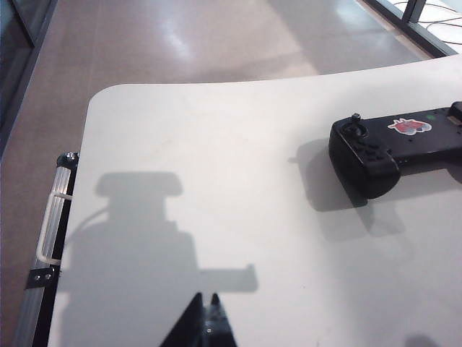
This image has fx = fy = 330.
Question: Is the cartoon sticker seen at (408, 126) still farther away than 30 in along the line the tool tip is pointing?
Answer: No

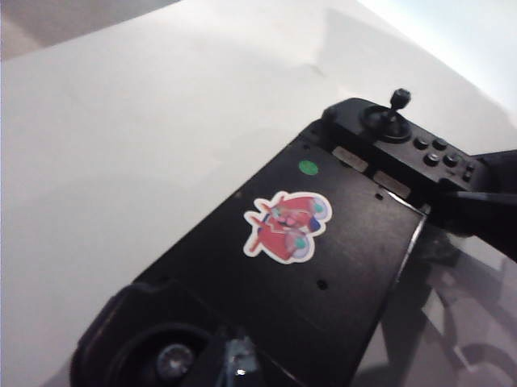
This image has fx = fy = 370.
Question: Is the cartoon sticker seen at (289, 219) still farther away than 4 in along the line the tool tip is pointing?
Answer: No

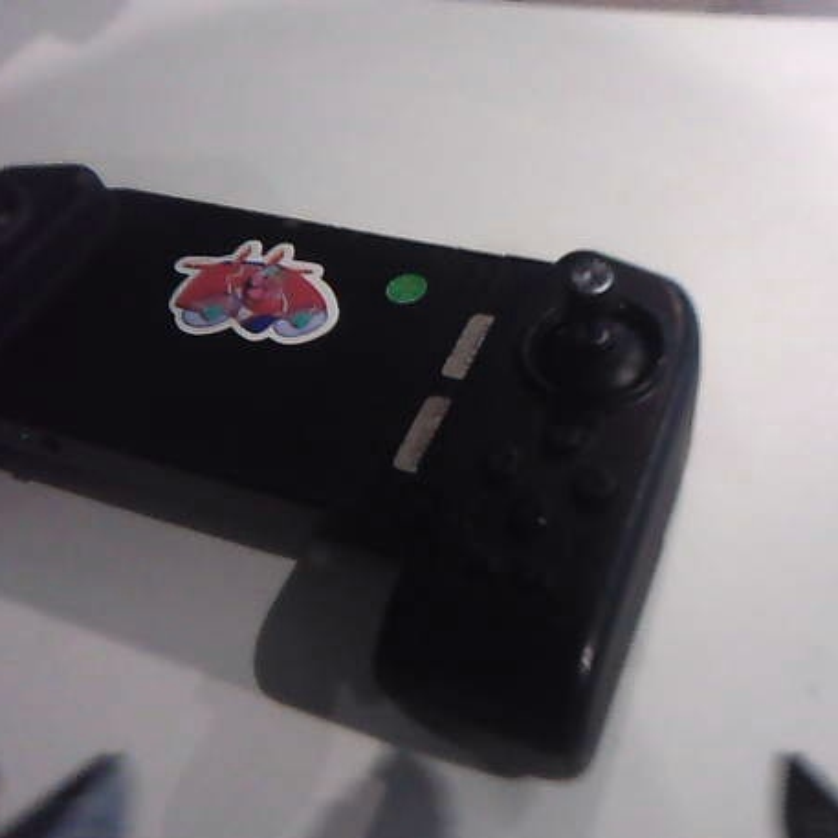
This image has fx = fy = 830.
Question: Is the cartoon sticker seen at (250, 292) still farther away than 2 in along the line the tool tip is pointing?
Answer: Yes

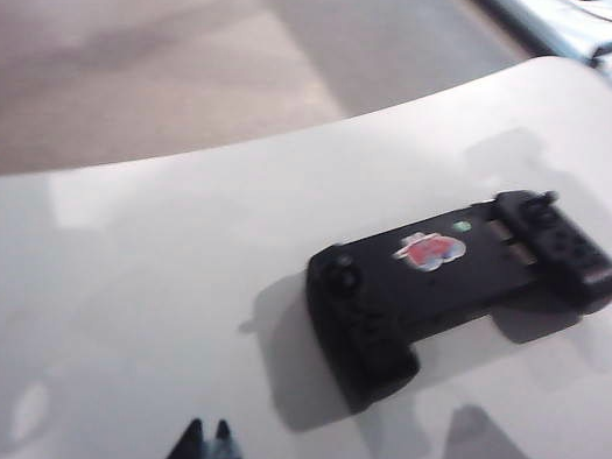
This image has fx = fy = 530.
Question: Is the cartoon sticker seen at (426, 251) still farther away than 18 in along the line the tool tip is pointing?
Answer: No

